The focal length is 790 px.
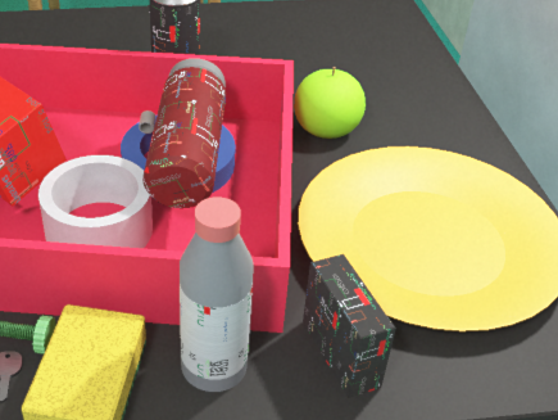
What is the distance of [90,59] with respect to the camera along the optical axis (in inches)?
32.09

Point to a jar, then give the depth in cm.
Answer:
(186, 135), 67.0 cm

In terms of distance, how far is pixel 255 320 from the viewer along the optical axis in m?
0.64

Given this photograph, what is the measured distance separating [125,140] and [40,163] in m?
0.11

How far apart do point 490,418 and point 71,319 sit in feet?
1.05

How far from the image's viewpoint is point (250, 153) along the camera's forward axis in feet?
2.68

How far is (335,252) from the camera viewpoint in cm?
70.3

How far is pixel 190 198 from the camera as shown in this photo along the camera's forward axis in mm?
676

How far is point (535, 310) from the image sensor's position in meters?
0.66

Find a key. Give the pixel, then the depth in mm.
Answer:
[5, 370], 593 mm

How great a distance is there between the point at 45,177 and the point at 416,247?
33.8 centimetres

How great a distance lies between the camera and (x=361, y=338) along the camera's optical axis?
0.56 metres

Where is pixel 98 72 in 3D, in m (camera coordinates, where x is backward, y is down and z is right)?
(-0.825, -0.146, -0.192)

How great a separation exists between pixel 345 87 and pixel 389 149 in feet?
0.25

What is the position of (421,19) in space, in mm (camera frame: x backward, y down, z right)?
(-1065, -253, 189)

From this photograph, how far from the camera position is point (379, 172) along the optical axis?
79.2 cm
